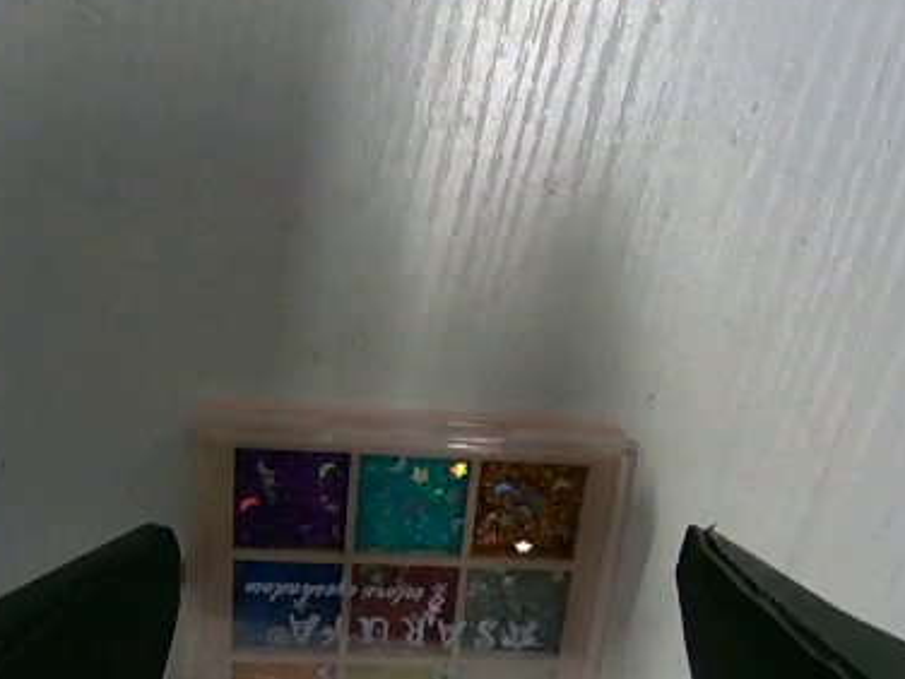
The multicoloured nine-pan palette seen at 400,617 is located 1.8 cm from the end effector's fingertips.
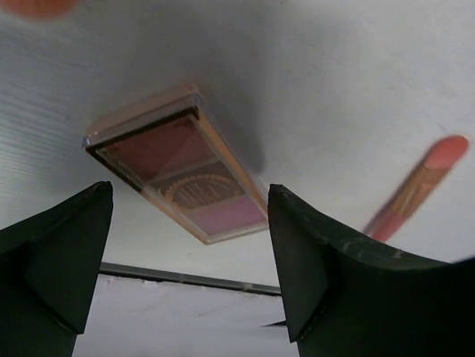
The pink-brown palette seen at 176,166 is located 1.3 cm from the end effector's fingertips.
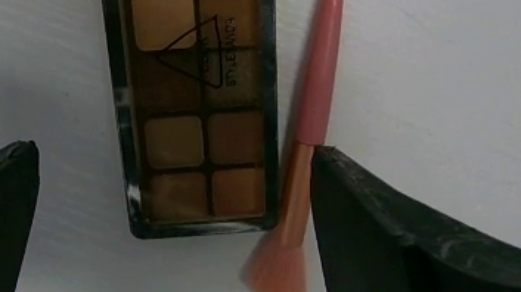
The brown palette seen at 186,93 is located 4.3 cm from the end effector's fingertips.
